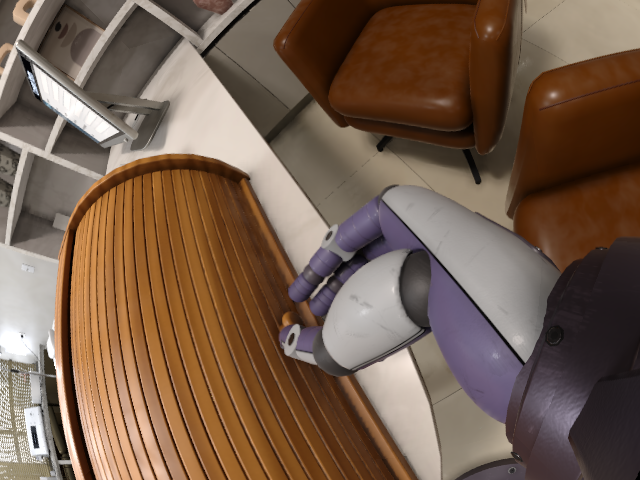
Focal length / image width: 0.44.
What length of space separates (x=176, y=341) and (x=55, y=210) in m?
2.010

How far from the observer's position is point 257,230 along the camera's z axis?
285 mm

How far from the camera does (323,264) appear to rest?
0.174m

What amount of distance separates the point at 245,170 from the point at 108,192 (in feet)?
0.580

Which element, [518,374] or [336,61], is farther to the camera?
[336,61]

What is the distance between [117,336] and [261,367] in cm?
10.5

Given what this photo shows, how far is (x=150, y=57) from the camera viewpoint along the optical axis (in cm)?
104.4

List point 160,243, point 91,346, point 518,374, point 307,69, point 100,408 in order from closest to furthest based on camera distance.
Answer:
point 518,374, point 100,408, point 91,346, point 160,243, point 307,69

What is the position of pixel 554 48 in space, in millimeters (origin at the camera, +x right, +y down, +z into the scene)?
(1067, -872, 753)

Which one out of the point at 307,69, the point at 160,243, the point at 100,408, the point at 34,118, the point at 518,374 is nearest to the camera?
the point at 518,374

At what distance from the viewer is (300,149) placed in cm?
140.0

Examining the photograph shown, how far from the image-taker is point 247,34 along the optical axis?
971 millimetres

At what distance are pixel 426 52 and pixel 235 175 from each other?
2.041ft

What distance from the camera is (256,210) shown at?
302 mm

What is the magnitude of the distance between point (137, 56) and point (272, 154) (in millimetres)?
1362

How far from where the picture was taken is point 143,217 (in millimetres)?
219

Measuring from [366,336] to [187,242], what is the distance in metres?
0.179

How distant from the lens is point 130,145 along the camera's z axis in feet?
2.717

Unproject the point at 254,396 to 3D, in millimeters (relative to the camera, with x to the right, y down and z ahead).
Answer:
(-40, 95, 151)

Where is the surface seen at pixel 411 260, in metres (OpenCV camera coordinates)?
(0.028, 0.006, 0.083)

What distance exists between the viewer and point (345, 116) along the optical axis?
864 millimetres

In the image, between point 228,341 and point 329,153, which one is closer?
point 228,341

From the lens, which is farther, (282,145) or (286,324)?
(282,145)
